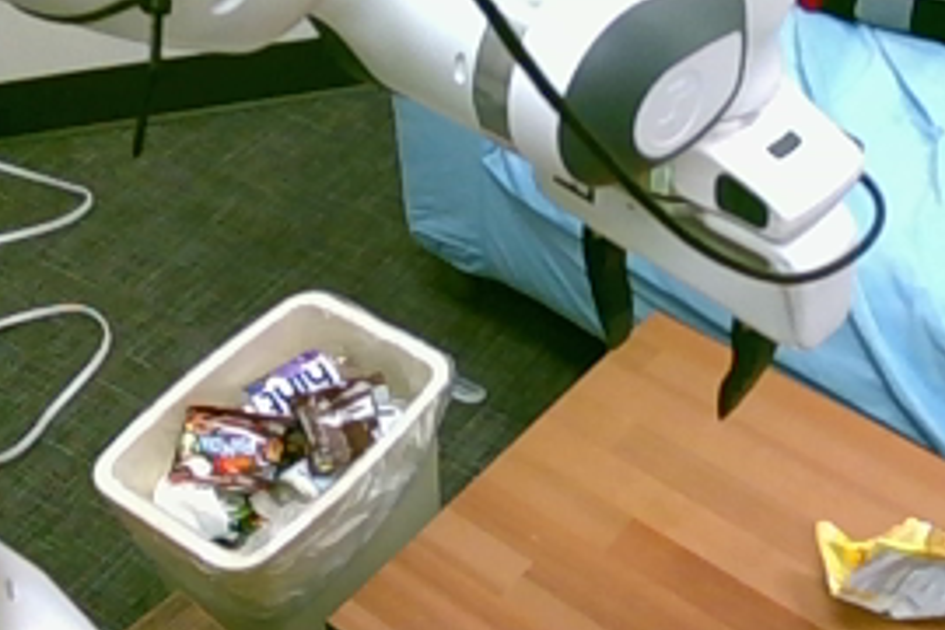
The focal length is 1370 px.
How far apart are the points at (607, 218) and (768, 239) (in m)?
0.13
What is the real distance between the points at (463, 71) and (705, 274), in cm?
20.9
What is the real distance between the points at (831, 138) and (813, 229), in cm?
4.6
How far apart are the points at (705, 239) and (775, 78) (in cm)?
9.6
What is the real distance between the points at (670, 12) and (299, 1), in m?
0.21
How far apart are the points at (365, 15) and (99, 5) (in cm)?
22.9
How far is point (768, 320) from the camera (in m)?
0.71
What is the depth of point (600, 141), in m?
0.56
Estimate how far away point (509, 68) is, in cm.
55.6
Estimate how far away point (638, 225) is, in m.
0.75
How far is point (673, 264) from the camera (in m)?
0.74
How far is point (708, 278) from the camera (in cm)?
72.8
